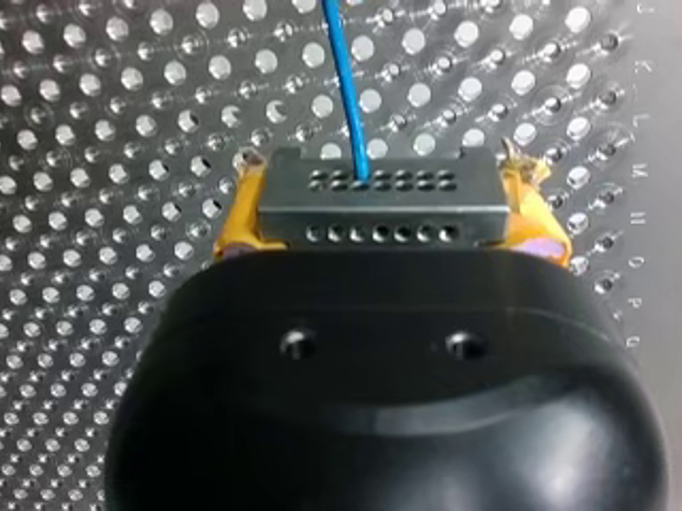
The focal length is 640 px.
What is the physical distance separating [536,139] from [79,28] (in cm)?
19.5

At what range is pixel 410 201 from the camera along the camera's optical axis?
0.121 metres

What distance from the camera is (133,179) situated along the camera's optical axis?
299 millimetres

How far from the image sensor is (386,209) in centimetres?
12.0

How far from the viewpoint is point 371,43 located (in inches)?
9.92

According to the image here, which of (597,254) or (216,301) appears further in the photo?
(597,254)

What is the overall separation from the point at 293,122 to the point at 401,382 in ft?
0.703

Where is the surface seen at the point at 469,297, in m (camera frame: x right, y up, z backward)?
(0.017, -0.006, -0.084)

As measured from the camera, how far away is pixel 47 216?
1.040ft

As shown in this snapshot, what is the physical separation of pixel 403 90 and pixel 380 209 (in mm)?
150

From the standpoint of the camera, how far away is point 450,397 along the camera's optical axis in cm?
7.0

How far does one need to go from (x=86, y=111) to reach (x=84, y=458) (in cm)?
21.5

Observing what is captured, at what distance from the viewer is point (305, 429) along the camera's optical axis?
0.226 feet

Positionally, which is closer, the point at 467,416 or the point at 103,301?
the point at 467,416

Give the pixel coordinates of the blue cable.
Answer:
[346,86]

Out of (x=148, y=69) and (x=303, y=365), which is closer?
(x=303, y=365)

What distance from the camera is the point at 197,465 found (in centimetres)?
7.2

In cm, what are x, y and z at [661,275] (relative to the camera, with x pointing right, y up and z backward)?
(13.7, -0.9, -27.1)

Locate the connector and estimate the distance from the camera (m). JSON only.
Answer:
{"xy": [378, 192], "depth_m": 0.124}
